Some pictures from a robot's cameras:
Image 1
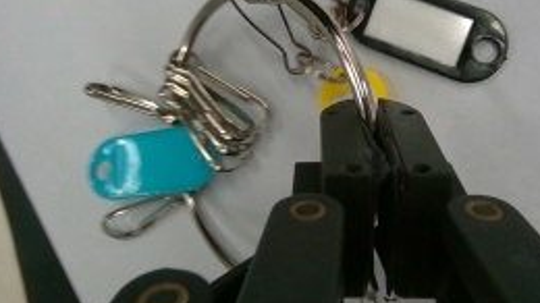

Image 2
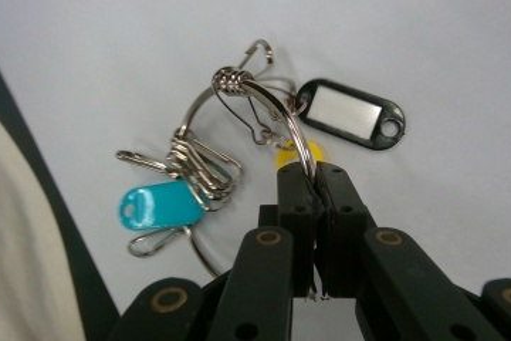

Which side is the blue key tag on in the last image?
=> left
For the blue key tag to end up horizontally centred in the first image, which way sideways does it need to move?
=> right
